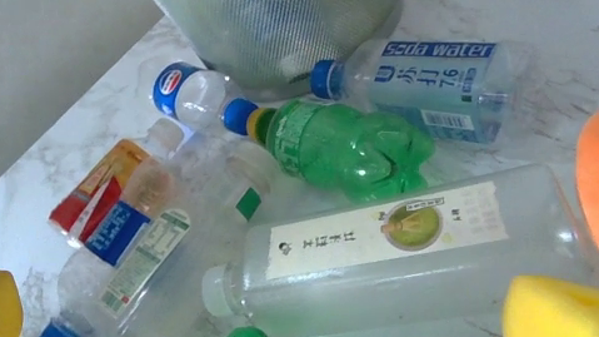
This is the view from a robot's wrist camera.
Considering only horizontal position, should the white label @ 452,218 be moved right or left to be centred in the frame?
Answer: left
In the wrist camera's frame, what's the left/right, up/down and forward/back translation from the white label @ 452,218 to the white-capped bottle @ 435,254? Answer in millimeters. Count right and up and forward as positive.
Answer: -10, -16, -7
